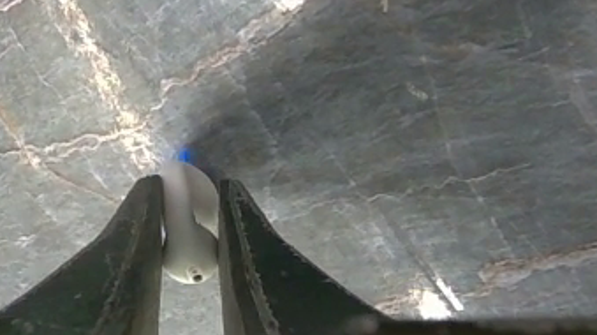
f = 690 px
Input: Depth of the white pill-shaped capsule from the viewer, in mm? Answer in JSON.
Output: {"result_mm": 149}
